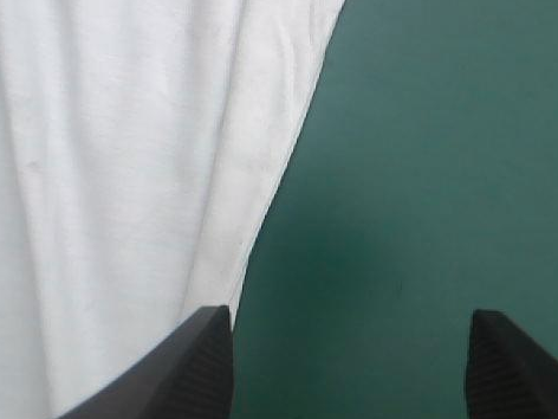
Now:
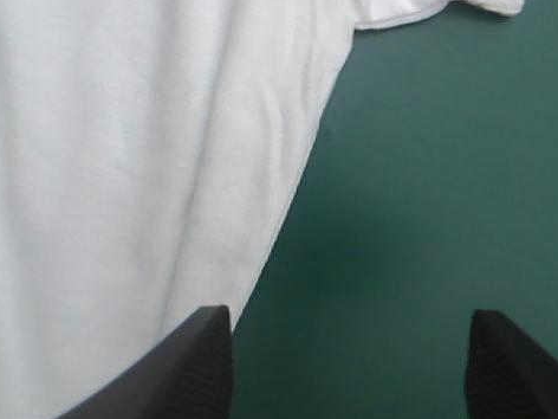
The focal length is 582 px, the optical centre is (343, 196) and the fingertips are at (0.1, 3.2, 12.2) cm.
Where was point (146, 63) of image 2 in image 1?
[182, 13]
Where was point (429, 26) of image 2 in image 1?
out of view
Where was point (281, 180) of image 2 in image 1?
[294, 102]
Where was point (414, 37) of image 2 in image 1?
out of view
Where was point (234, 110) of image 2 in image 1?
[254, 44]
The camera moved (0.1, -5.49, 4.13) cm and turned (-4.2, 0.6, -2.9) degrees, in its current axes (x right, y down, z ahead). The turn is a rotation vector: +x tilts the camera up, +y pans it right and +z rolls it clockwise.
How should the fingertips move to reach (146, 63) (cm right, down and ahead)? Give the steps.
Same point in image 1: (182, 13)
Lens distortion: small
With the camera's turn undone = (182, 13) rotated by (4.2, -0.6, 2.9) degrees = (182, -44)
Shift in y = -44 - 63 = -107 px
Pixels from centre = -44 - 196 = -240 px
Depth = (focal length × move down - pixels from centre × move ahead) / shift = (582 × (-5.49) - (-240) × 4.13) / (-107) = (-3195.18 - (-991.2)) / (-107) = -2203.98 / (-107) = 20.6 cm
Right of the camera = (x - centre x) × depth / focal length = (146 - 343) × 20.6 / 582 = -7.0 cm
Down from the camera = (y - centre y) × depth / focal length = (63 - 196) × 20.6 / 582 = -4.7 cm
Offset = (right, down, depth) - fingertips = (-7.0, -4.7, 20.6) - (0.1, 3.2, 12.2) = (-7.1, -7.9, 8.4) cm
Between the fingers? no
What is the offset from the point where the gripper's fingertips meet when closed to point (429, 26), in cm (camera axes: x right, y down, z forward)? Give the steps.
Same point in image 1: out of view, so can't triangulate
Depth by eye ≈ 21.2 cm
Right of the camera = (x - centre x) × depth / focal length = (429 - 343) × 21.2 / 582 = 3.1 cm
Down from the camera = (y - centre y) × depth / focal length = (26 - 196) × 21.2 / 582 = -6.2 cm
Offset = (right, down, depth) - fingertips = (3.1, -6.2, 21.2) - (0.1, 3.2, 12.2) = (3.0, -9.4, 9.0) cm
Between the fingers? no
